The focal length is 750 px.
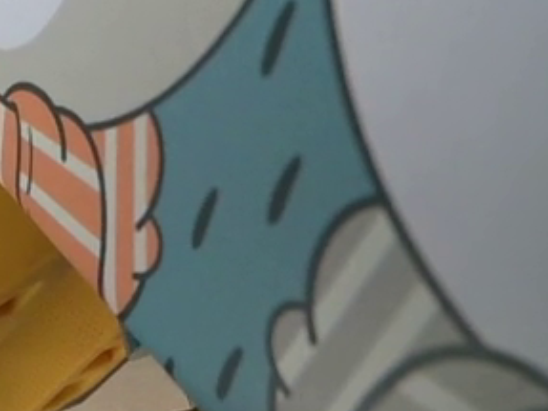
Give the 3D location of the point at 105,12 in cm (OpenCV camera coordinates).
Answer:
(-1.3, -1.5, 5.6)

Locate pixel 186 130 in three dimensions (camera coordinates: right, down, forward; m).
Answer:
(-0.006, -0.005, 0.054)

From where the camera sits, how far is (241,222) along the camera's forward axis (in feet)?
0.172

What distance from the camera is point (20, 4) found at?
6.2 centimetres

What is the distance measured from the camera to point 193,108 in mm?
53

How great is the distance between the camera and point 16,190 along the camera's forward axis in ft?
0.219

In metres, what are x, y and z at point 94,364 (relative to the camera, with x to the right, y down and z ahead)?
(-0.032, 0.028, 0.133)

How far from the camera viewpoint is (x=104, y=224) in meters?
0.061

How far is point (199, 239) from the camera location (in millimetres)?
55

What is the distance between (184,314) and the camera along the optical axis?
56 millimetres

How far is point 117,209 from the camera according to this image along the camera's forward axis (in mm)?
59

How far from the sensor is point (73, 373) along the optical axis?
0.400 ft
